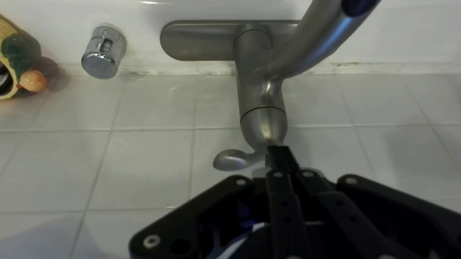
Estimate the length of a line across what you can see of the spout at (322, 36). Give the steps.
Actual span ≈ 3.1 cm
Edges: (302, 18), (336, 49)
Span in the image = sqrt((336 - 302)^2 + (49 - 18)^2) = 46 px
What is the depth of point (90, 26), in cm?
36.3
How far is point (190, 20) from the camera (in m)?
0.362
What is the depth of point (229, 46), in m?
0.383
